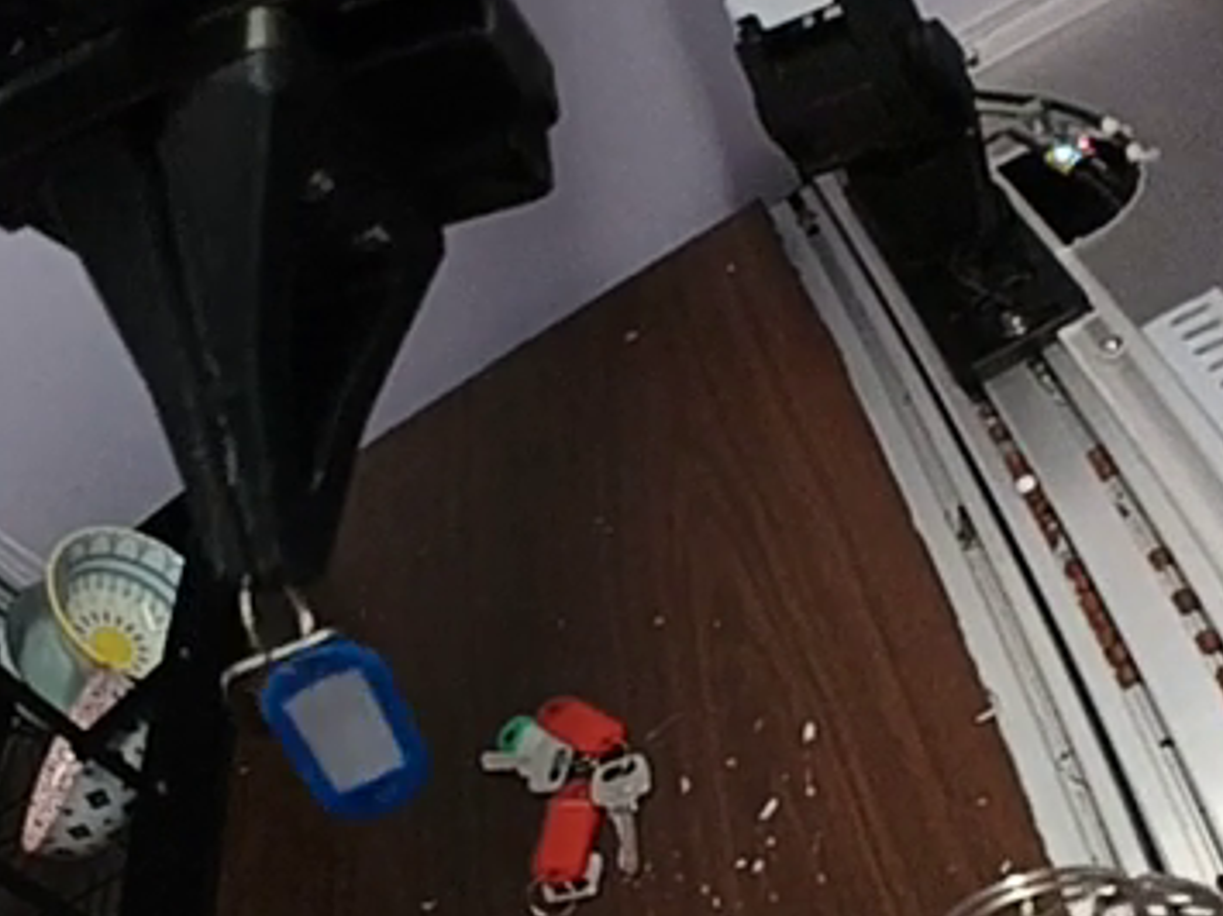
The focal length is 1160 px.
Prompt: Where would you grab the blue tag seen at (x=332, y=704), its left or right side, to pull it in toward the middle of the image?
Response: right

Prompt: To approach the blue tag seen at (x=332, y=704), should a gripper at the image's centre head right or left in the picture?
Response: left

